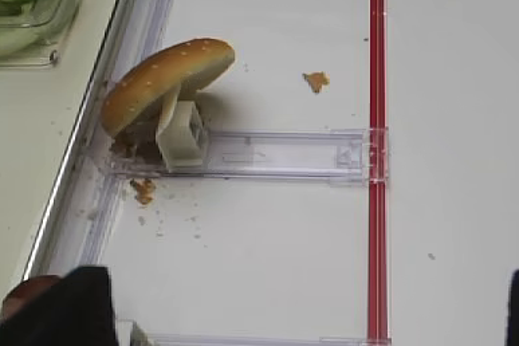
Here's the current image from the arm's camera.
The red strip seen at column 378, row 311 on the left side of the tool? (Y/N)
N
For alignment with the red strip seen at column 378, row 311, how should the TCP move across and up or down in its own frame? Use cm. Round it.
The gripper should go 4 cm to the right and 14 cm down.
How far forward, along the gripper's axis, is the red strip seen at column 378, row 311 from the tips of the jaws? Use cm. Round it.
19 cm along the approach axis.
